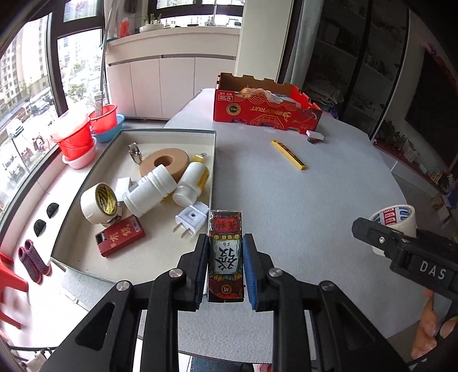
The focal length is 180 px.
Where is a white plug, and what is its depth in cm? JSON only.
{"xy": [190, 219], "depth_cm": 21.6}
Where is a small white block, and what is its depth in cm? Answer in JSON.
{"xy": [315, 136], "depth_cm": 42.1}
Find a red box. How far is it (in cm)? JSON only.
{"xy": [120, 239], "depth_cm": 18.9}
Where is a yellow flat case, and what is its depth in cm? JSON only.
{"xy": [289, 154], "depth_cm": 35.5}
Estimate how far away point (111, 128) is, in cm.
118.0
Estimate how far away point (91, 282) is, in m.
0.155
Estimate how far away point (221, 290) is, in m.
0.101
